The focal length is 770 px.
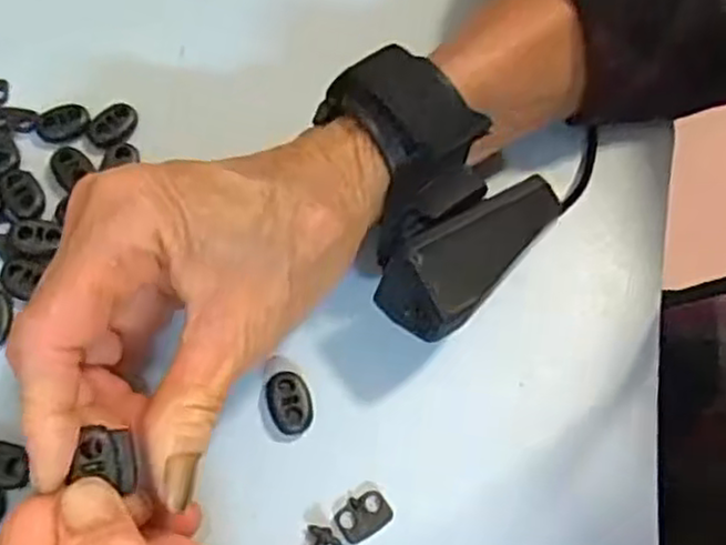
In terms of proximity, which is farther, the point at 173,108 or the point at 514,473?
the point at 173,108

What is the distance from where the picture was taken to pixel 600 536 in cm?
26.4

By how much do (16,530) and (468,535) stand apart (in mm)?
142

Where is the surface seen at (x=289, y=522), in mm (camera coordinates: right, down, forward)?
(-24, 82, 256)

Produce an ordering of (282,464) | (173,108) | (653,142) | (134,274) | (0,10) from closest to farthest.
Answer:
(134,274)
(282,464)
(653,142)
(0,10)
(173,108)

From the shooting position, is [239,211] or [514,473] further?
[514,473]

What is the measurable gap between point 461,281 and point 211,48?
0.779 feet

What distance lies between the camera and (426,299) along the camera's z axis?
253 mm

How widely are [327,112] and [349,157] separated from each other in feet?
0.118

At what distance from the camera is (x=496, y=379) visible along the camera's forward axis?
0.926 feet

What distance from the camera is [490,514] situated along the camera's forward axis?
10.40 inches

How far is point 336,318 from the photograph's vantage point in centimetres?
28.3

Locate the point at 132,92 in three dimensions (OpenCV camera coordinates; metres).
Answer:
(-0.135, -0.106, 0.439)

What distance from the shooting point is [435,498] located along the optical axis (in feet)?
0.866

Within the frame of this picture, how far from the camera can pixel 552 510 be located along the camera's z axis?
10.48 inches

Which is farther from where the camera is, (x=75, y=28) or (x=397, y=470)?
(x=75, y=28)

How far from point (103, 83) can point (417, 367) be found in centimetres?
27.1

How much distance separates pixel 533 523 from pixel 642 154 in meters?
0.155

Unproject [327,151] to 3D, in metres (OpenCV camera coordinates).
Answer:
(-0.011, -0.038, 0.242)

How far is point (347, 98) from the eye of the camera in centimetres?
24.7

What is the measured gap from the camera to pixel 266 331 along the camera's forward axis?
0.217 meters

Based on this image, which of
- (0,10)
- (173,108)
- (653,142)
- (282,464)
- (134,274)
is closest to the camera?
(134,274)

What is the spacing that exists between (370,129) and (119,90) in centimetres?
24.8
